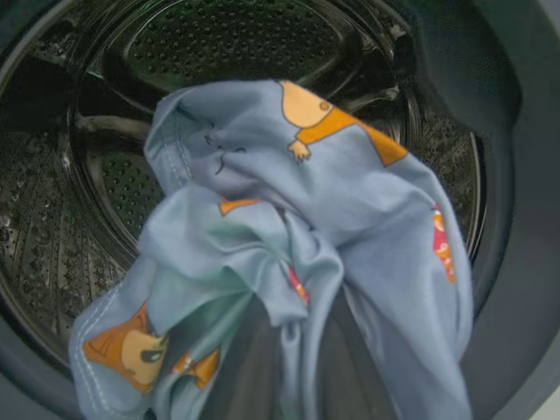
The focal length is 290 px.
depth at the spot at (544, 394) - 12.3 centimetres
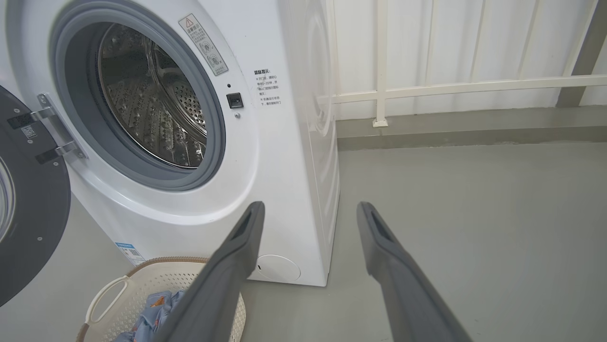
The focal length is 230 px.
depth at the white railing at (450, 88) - 99.4 centimetres
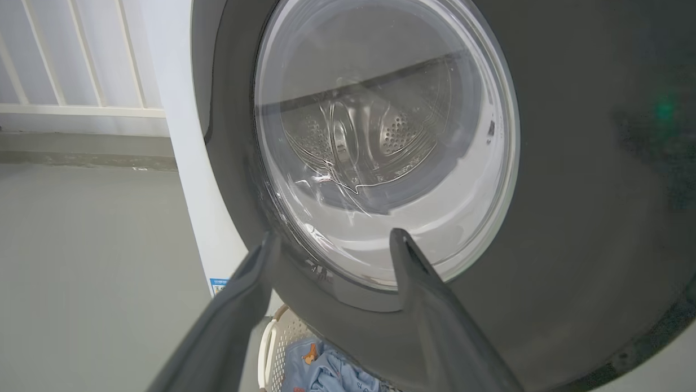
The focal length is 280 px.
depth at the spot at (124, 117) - 122.4 centimetres
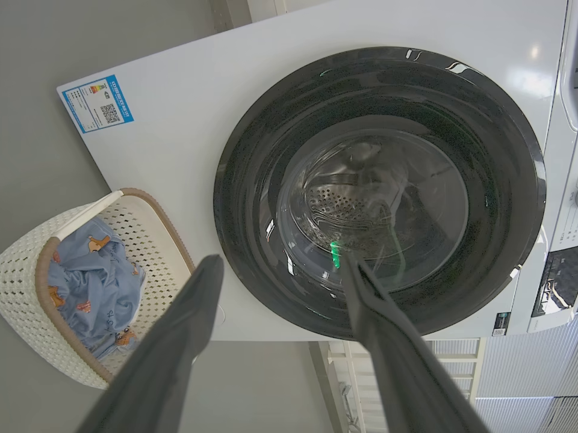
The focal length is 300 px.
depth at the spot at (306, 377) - 166.4 centimetres
